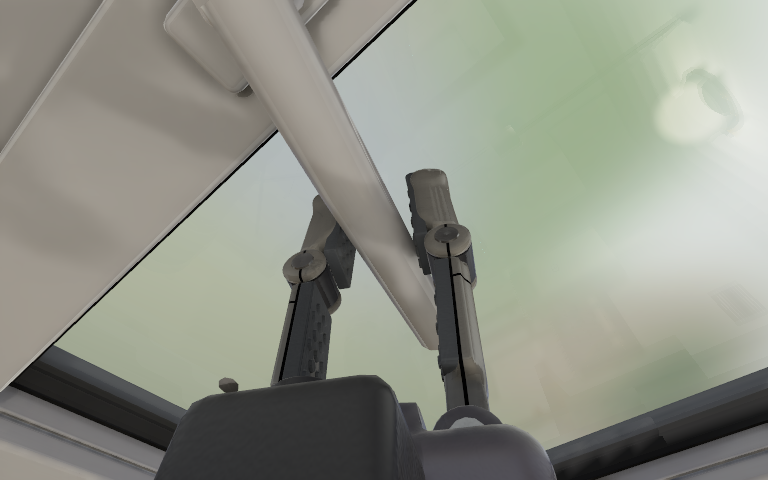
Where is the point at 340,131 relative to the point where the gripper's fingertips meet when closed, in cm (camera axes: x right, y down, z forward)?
(-1.0, -2.1, -3.3)

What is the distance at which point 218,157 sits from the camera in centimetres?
15.2

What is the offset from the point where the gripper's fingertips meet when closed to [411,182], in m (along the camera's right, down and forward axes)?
(0.009, -0.013, 0.001)

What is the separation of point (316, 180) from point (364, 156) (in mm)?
14

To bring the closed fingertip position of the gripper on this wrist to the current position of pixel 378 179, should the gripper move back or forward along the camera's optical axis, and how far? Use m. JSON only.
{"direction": "back", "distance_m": 0.021}

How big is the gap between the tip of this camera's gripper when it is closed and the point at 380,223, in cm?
1.9

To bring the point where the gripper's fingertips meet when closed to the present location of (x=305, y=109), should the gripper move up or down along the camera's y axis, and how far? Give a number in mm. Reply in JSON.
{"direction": "up", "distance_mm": 24}

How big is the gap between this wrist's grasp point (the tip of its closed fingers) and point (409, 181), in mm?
17

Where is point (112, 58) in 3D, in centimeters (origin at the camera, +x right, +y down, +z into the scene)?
(-8.7, -5.8, 13.2)

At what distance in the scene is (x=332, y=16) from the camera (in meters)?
0.125

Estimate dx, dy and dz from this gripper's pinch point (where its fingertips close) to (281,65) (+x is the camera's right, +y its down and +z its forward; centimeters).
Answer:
(-2.1, -3.2, -4.3)

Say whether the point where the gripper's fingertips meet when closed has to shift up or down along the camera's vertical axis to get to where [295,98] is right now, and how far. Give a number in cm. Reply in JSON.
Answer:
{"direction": "up", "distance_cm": 2.6}

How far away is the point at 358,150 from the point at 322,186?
1.3 centimetres

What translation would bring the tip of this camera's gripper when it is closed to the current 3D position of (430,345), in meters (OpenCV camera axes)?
(0.017, 0.042, 0.015)

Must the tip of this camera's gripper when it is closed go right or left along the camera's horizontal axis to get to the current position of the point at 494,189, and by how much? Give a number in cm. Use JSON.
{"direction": "right", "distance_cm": 7.3}

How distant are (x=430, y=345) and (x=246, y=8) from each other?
0.113 m

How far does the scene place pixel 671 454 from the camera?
14.18 inches

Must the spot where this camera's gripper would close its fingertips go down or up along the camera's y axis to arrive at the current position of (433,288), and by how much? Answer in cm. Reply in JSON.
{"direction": "down", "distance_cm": 2.1}

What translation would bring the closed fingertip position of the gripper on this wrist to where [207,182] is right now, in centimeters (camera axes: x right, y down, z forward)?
(-6.8, -1.7, 2.9)

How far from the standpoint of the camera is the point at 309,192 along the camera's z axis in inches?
10.46
